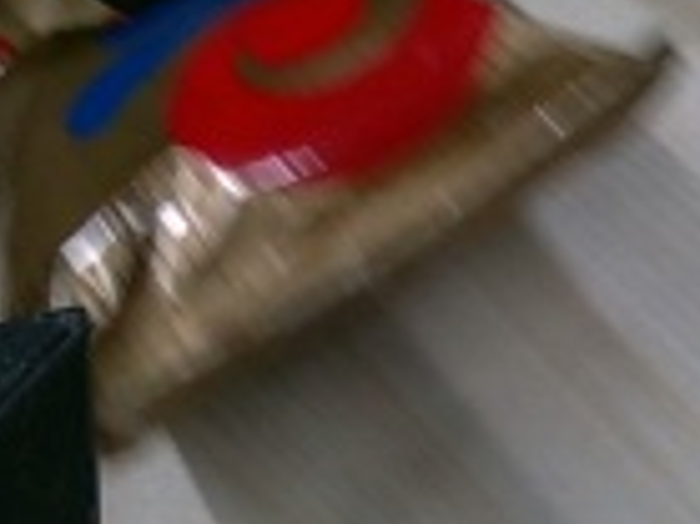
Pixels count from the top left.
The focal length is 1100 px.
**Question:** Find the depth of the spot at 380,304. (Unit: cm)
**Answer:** 17

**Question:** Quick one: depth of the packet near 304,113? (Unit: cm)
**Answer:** 13

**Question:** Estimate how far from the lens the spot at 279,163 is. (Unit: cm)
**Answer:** 13

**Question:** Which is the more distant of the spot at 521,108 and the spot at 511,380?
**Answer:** spot at 511,380

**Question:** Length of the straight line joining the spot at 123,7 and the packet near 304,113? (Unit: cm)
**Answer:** 7

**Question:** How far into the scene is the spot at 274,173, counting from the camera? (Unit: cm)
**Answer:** 13

